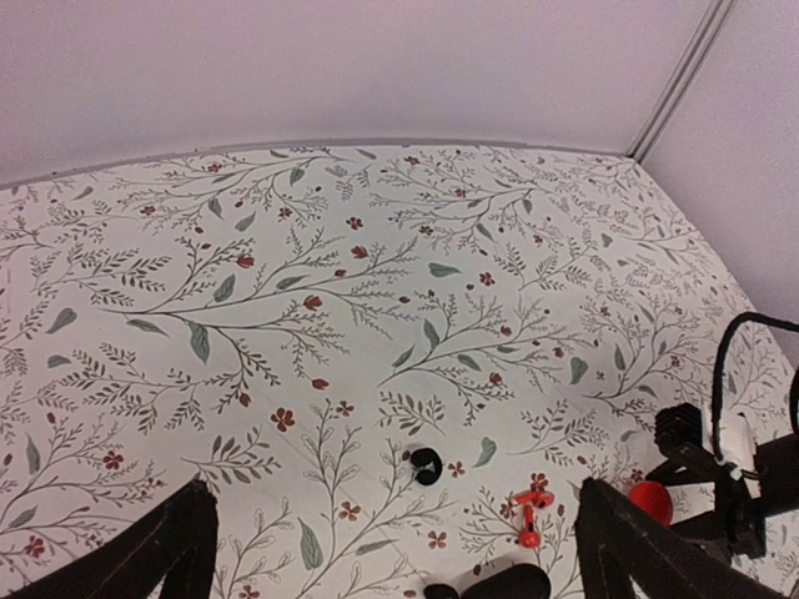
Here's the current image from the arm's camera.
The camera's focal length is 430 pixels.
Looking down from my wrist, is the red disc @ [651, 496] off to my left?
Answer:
no
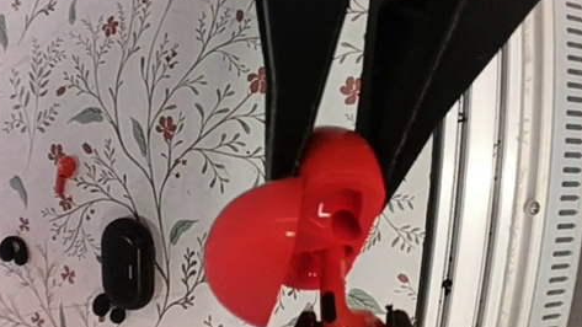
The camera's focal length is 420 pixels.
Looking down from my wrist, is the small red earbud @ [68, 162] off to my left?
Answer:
yes
